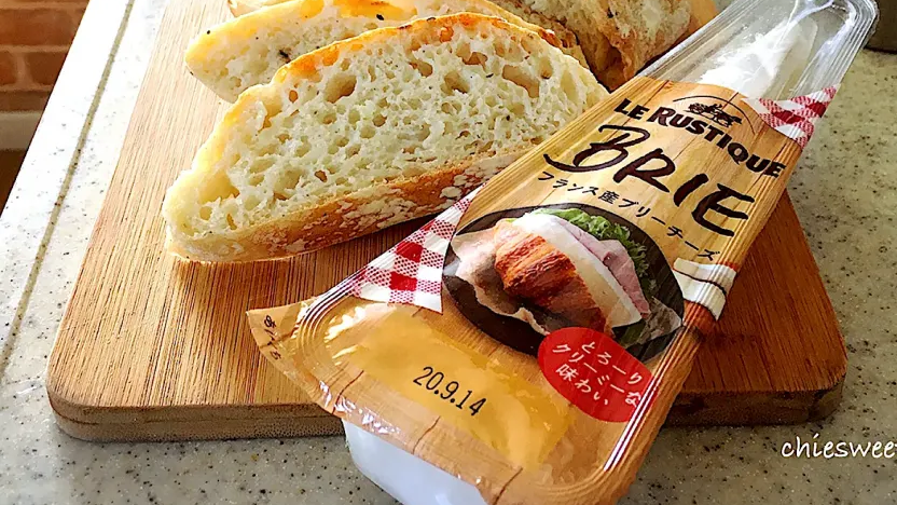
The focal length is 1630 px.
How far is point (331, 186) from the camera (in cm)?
46.7
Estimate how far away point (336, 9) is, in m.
0.510
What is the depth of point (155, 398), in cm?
42.5
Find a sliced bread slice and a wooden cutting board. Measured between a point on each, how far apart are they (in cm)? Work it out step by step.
Sliced bread slice: at (370, 136), depth: about 47.9 cm
Wooden cutting board: at (193, 315), depth: about 44.9 cm
Offset across the image: about 6.6 cm
Depth offset = 47.9 - 44.9 = 3.0 cm
Total distance = sqrt(offset across the image^2 + depth offset^2) = sqrt(6.6^2 + 3.0^2) = 7.2 cm
